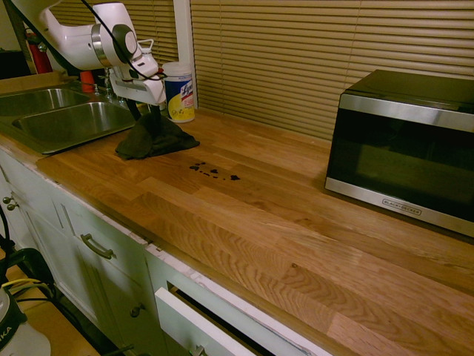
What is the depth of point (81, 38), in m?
0.653
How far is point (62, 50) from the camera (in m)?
0.649
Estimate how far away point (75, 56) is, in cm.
66.6
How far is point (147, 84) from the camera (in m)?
0.776
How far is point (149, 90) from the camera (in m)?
0.785
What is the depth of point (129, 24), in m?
0.739
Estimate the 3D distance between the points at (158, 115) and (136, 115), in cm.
9.8
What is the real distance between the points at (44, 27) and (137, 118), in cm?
37.9
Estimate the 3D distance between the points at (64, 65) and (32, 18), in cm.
14.1
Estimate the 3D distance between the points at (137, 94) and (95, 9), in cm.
22.3
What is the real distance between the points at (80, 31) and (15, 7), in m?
0.142
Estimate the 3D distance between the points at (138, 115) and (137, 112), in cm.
1.0
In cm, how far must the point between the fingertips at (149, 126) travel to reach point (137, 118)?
4.8
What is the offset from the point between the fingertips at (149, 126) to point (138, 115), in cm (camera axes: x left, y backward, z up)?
3.7, 0.3, 3.5
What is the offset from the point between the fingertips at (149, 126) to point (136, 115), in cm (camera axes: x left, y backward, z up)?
4.0, 0.7, 3.4
